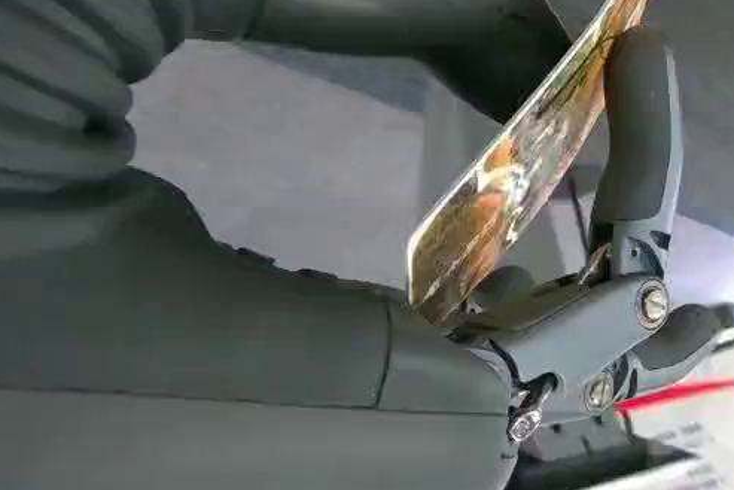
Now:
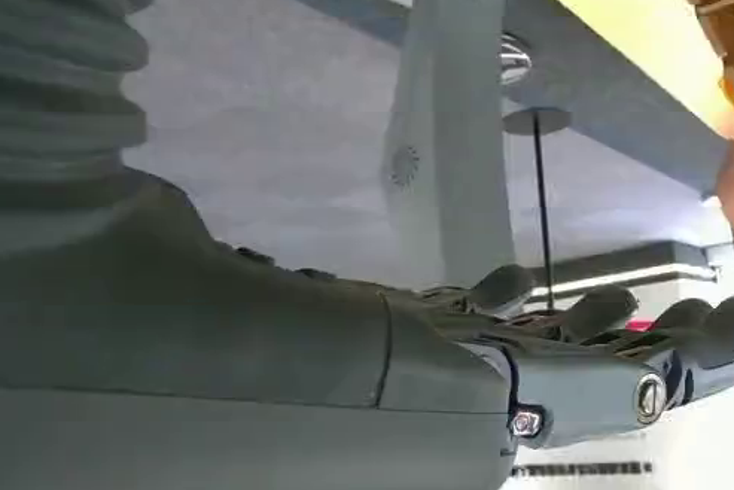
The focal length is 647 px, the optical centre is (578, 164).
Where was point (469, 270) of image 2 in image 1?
hidden
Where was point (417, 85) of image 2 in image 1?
[445, 131]
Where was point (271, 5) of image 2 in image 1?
[288, 83]
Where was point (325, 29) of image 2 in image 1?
[344, 104]
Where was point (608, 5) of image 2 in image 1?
out of view
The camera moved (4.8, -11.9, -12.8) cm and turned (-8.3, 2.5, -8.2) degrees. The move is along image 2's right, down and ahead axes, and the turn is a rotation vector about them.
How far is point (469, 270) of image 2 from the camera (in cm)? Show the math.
Same point in image 1: hidden, so can't triangulate
Depth ≈ 128.9 cm
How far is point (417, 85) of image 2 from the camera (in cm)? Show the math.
Same point in image 1: (445, 131)
Lens distortion: small
Without the rotation = (445, 131) rotated by (8.3, -2.5, 8.2) degrees = (425, 14)
Disparity in y = 14 − 85 = -71 px
Pixels from centre = 14 − 164 = -150 px
Depth = (focal length × move down − pixels from centre × move ahead) ÷ disparity = (647 × (-11.9) − (-150) × (-12.8)) ÷ (-71) = (-7699.3 − 1920) ÷ (-71) = -9619.3 ÷ (-71) = 135.5 cm
